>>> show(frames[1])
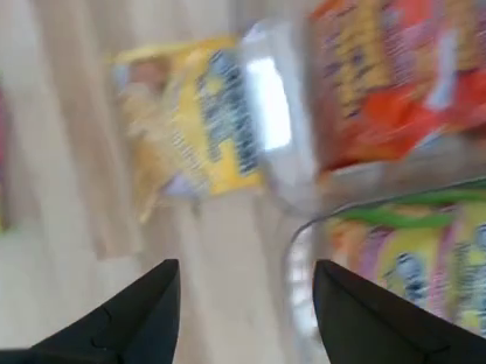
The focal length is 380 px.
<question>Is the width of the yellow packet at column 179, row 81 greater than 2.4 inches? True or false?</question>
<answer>true</answer>
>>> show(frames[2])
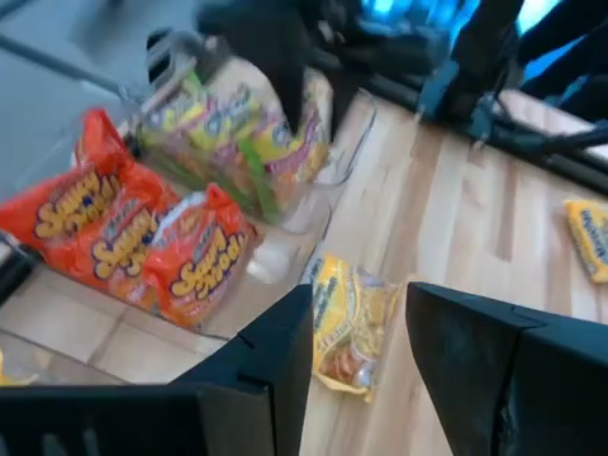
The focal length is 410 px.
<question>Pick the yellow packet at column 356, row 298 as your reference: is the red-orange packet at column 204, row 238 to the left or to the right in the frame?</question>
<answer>left</answer>
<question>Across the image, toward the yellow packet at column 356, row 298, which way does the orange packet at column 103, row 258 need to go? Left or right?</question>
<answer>right</answer>
